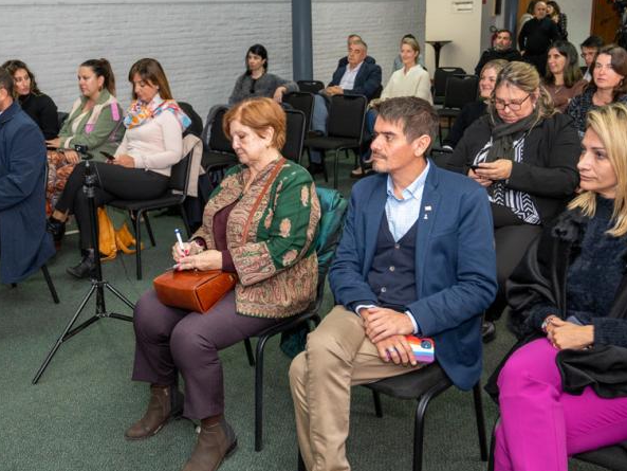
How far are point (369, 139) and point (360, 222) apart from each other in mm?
4491

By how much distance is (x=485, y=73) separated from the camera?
13.7ft

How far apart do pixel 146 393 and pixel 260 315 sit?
88cm

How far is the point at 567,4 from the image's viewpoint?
49.5 ft

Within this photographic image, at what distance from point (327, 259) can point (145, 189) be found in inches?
77.4

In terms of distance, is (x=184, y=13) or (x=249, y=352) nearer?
(x=249, y=352)

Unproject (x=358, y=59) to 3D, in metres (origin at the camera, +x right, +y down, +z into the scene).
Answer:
(0.47, -1.84, 7.49)

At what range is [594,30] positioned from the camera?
1479 cm

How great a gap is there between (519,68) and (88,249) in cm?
272

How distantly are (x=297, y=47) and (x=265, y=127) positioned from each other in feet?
21.3

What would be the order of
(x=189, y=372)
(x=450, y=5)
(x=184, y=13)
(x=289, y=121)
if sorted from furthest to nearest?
(x=450, y=5) > (x=184, y=13) > (x=289, y=121) > (x=189, y=372)

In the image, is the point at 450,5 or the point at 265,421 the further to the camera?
the point at 450,5

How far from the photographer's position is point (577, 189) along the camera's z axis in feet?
9.97

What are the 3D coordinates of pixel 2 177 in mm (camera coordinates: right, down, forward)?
(-1592, -297, 3546)

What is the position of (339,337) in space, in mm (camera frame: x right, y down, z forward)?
(77, 305, 2150)

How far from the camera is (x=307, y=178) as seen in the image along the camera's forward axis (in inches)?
100

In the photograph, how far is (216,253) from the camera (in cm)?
257

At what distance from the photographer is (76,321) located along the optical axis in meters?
3.79

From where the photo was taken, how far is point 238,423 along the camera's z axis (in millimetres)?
2818

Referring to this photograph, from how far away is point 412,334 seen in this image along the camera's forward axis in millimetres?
2182

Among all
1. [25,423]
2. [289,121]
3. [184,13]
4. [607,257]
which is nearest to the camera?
[607,257]

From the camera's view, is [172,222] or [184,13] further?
[184,13]

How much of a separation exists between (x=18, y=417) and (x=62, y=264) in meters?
1.93
